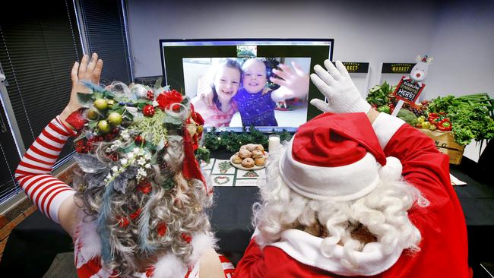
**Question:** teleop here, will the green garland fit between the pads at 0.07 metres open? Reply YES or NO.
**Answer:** NO

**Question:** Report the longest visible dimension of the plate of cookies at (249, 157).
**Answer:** Around 0.20 metres

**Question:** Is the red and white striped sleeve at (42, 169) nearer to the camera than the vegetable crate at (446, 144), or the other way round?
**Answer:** The red and white striped sleeve

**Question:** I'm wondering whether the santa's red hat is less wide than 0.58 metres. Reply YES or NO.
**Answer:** YES

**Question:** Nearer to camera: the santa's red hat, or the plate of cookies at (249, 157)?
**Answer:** The santa's red hat

